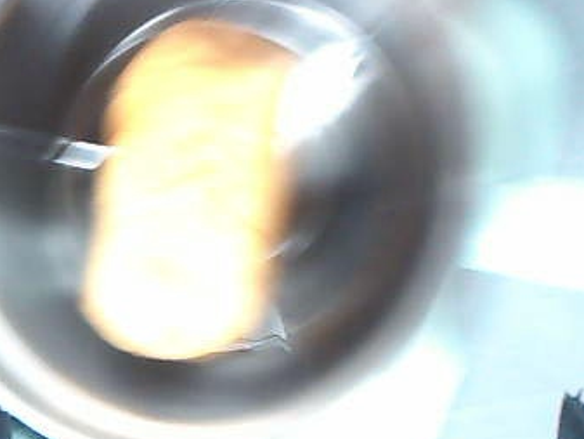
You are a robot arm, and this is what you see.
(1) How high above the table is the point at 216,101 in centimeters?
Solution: 11.8 cm.
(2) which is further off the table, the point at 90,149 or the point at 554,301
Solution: The point at 90,149.
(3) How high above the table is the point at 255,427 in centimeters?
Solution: 12.1 cm.
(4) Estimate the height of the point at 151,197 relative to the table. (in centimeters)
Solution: 12.5 cm.
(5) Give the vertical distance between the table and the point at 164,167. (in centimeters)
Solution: 12.3 cm.
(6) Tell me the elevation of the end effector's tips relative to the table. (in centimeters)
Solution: 21.1 cm.
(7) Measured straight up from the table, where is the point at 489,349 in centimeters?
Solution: 0.0 cm.
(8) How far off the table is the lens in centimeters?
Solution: 33.2 cm.
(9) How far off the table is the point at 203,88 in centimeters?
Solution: 11.8 cm.
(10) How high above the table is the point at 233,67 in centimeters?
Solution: 11.6 cm.
